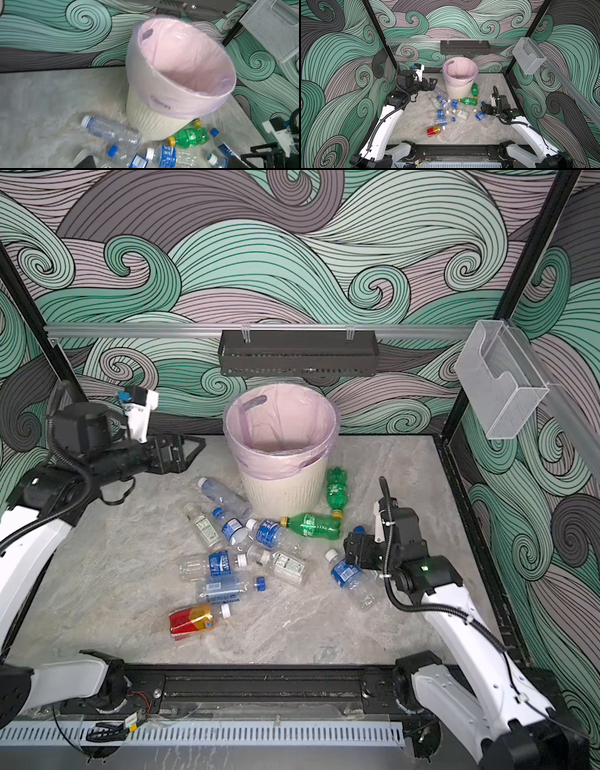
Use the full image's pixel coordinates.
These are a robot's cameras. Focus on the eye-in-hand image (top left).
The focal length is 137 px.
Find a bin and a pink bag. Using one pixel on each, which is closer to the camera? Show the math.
Bin: at (148, 124), depth: about 39.4 cm
Pink bag: at (179, 100), depth: about 27.5 cm
Compare the depths: 27.5 < 39.4
Closer to the camera: pink bag
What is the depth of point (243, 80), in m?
0.795
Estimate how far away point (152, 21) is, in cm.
36.2
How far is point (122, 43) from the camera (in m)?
0.583
